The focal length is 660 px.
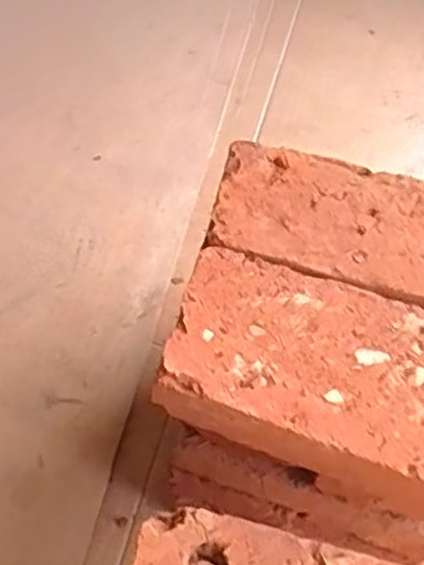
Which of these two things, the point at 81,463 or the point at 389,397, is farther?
the point at 81,463

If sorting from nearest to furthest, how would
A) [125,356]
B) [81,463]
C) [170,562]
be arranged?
[170,562], [81,463], [125,356]

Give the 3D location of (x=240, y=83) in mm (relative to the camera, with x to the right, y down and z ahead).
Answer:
(41, -280, 906)

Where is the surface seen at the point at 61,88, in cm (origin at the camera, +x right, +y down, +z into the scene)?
(-21.0, -27.0, 88.0)

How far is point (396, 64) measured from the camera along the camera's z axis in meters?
0.948

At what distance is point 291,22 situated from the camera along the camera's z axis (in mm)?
987

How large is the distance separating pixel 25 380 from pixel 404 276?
14.78 inches

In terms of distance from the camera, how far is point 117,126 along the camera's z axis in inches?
33.35

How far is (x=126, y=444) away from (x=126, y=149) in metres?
0.381

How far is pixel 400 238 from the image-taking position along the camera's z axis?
0.452m

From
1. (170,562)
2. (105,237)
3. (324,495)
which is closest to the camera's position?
(170,562)

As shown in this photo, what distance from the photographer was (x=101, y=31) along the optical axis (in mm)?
957

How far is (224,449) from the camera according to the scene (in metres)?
0.477

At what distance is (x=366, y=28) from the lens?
0.994 meters

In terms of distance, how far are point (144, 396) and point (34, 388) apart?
0.106 m

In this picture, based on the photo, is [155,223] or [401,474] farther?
[155,223]

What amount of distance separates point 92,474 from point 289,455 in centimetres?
24.9

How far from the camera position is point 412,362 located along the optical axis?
1.341ft

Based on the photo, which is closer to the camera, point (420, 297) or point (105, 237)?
point (420, 297)

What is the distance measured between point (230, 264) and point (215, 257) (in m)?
0.011

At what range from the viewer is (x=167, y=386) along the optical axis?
1.290 feet

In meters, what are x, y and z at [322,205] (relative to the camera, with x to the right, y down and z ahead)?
(0.075, -0.054, 0.462)

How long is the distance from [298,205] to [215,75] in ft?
1.680
